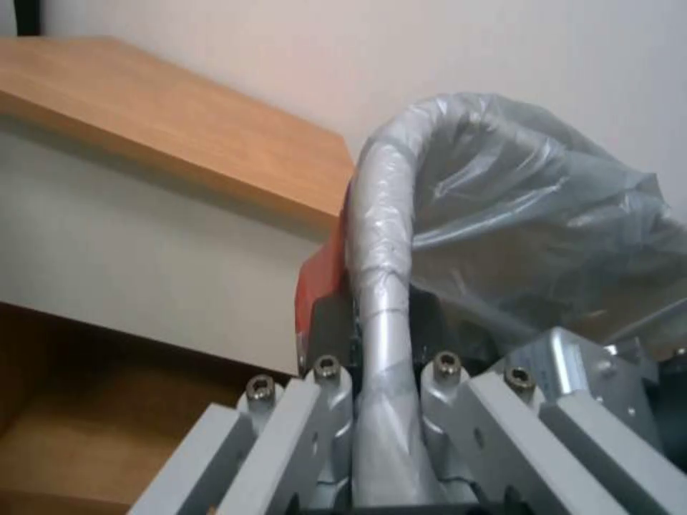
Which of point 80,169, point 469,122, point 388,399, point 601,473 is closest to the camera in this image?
point 601,473

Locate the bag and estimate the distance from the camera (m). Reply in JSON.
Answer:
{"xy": [523, 214], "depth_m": 0.177}

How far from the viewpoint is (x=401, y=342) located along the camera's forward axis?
0.106 metres

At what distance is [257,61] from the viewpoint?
626 mm

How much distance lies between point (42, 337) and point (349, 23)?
2.020 ft

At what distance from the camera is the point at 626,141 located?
0.733m

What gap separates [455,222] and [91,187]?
342mm

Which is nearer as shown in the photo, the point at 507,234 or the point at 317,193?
the point at 507,234

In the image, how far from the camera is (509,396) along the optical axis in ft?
0.268

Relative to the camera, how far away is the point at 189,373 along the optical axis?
2.129 feet

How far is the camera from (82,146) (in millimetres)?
321

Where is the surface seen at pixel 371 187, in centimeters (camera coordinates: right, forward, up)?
(1.1, 13.0, 2.0)

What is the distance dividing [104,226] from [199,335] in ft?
0.418

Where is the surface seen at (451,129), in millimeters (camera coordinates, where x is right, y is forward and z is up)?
(48, 153, 43)

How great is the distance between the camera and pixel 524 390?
3.57 inches

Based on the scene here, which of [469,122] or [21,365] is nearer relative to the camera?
[469,122]

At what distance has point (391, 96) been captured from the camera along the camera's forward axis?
65.7cm

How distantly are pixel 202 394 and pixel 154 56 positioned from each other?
0.449 m
